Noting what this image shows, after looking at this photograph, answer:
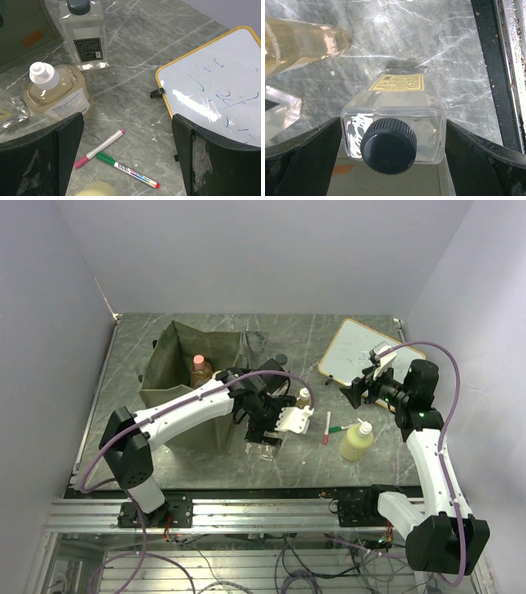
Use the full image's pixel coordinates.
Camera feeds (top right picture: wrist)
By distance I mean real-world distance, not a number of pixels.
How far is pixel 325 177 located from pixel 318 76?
214mm

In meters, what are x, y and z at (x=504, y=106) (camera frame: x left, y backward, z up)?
(-0.172, -0.281, -0.013)

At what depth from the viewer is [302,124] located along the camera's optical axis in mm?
325

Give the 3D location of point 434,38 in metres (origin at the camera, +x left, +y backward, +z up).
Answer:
(-0.055, -0.251, 0.084)

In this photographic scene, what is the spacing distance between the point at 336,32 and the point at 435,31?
134 millimetres

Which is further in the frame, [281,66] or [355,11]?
[355,11]

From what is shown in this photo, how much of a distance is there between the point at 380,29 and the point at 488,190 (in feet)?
0.77

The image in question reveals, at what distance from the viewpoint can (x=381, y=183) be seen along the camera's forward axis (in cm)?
25.7

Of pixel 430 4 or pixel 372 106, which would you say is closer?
pixel 372 106

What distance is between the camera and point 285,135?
339 mm

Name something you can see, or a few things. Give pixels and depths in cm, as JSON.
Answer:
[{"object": "black cap", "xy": [393, 126], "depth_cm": 10.7}]

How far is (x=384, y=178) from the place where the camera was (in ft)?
0.87

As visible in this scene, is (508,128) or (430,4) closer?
(430,4)

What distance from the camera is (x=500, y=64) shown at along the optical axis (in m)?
0.27

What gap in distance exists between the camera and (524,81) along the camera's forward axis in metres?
0.26

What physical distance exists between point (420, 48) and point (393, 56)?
41mm

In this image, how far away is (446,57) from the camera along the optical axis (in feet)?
0.84

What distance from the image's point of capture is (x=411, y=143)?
10.5 cm
